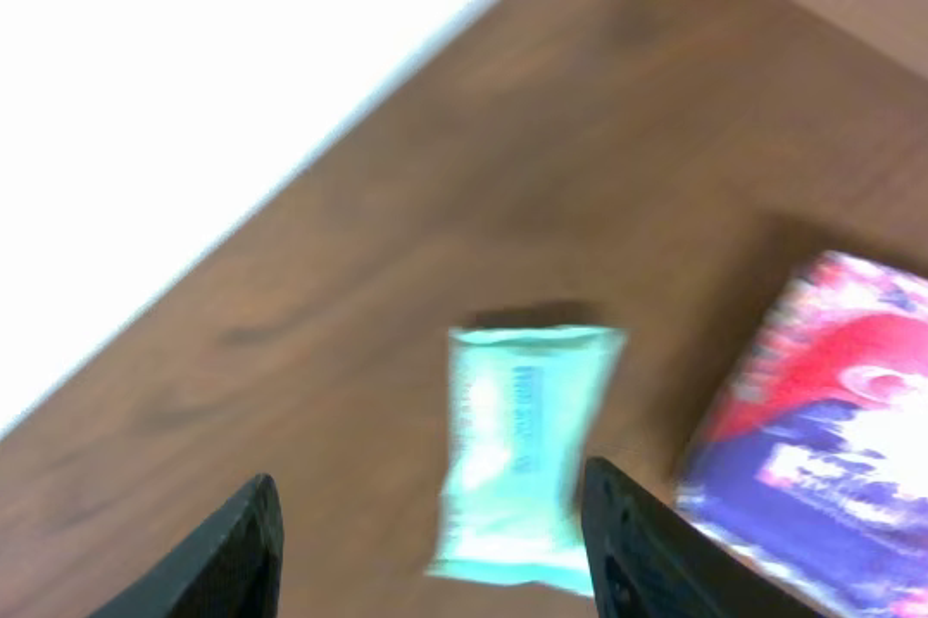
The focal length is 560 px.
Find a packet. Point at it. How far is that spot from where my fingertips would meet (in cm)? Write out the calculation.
Where the fingertips would meet: pixel (414, 514), depth ≈ 9.5 cm
Packet: pixel (530, 372), depth ≈ 29.8 cm
Ahead = object depth - fingertip depth = 29.8 - 9.5 = 20.3 cm
Right of the fingertips ≈ 6.1 cm
Down from the fingertips ≈ -0.1 cm
Straight-line distance = √(ahead² + right² + down²) = √(20.3² + 6.1² + (-0.1)²) = 21.2 cm
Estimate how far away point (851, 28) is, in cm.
29.5
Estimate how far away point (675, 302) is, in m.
0.288
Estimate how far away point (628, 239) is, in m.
0.305
